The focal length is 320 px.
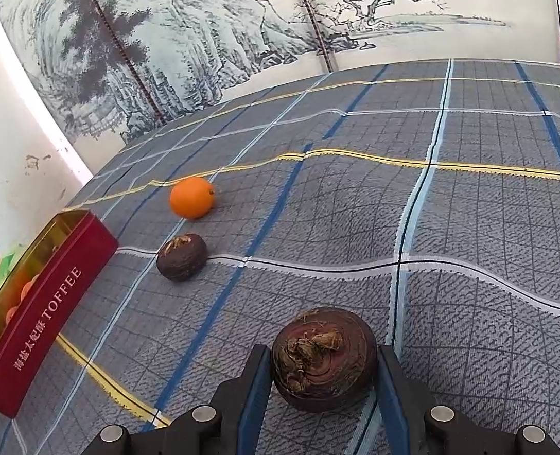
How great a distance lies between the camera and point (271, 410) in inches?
4.75

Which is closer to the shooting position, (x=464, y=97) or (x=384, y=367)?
(x=384, y=367)

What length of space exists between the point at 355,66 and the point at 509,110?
43.8cm

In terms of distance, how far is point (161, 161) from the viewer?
46.9 cm

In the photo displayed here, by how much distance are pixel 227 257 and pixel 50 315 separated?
202 mm

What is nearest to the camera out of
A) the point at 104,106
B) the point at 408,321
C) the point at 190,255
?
the point at 408,321

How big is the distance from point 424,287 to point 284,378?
0.258 feet

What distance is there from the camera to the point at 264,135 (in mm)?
368

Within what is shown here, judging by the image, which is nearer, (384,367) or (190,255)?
(384,367)

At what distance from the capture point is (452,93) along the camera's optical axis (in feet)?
0.963

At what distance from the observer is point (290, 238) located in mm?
202

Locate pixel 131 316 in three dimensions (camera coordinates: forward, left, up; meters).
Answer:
(0.212, 0.113, -0.062)

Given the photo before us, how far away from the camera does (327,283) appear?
162 mm

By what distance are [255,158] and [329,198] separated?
128 mm

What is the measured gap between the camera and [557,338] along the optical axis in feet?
0.286

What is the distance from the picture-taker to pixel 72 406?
168 mm

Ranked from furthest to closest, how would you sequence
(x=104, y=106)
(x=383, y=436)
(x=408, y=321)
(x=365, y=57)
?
1. (x=104, y=106)
2. (x=365, y=57)
3. (x=408, y=321)
4. (x=383, y=436)

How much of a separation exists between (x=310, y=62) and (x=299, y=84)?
0.168 meters

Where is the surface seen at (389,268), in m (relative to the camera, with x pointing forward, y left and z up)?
(0.153, -0.055, -0.020)

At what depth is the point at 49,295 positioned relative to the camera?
24.2 centimetres

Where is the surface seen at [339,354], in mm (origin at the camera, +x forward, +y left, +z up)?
(102, -20, -44)

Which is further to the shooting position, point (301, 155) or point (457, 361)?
point (301, 155)

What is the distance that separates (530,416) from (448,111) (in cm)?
27.3
